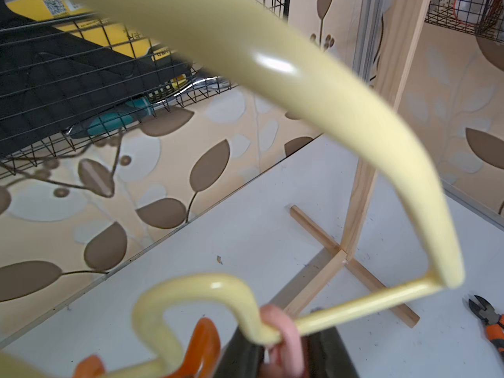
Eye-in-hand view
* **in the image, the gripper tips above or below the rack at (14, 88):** Below.
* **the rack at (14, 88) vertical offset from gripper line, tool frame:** 0.060m up.
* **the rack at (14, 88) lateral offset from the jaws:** 0.164m to the left.
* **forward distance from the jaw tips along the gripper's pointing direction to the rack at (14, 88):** 0.100m.
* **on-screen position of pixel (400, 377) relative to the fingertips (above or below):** Below.
